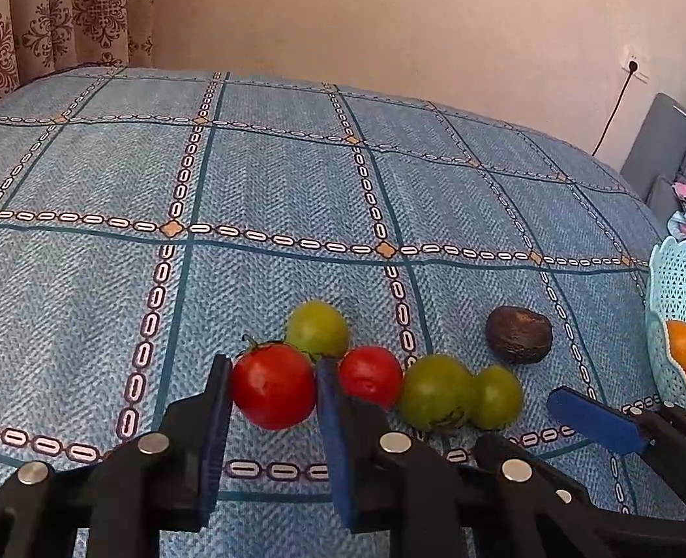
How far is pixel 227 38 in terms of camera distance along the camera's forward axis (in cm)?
88.9

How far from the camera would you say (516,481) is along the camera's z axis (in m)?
0.069

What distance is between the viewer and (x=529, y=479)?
0.069m

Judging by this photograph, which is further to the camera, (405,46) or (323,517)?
(405,46)

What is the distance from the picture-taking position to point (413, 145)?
0.366 metres

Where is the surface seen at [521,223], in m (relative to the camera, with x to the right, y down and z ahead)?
(0.151, -0.044, 0.310)

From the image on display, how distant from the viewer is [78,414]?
0.426 feet

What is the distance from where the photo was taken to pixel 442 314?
0.737 feet

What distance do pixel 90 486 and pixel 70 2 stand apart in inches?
25.74

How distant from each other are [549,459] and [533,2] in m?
1.220

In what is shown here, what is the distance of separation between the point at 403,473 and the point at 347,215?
20.5 centimetres

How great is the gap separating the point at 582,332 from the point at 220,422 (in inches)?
10.05

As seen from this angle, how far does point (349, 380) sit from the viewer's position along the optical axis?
0.163m

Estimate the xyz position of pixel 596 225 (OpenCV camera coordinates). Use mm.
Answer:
(261, -51, 347)

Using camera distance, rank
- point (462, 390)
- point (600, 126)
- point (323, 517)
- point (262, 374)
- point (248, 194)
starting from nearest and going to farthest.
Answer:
point (262, 374) < point (323, 517) < point (462, 390) < point (248, 194) < point (600, 126)

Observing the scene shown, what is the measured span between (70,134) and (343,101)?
27.6cm

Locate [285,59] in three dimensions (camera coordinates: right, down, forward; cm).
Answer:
(-13.3, -59.1, 95.9)

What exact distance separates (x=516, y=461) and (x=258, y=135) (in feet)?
0.952

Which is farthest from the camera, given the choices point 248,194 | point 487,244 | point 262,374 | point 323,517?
point 487,244

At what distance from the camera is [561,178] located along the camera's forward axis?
0.401 metres

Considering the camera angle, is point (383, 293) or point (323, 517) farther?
point (383, 293)

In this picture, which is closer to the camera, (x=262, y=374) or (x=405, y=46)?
(x=262, y=374)

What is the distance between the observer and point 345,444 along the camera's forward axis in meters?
0.086
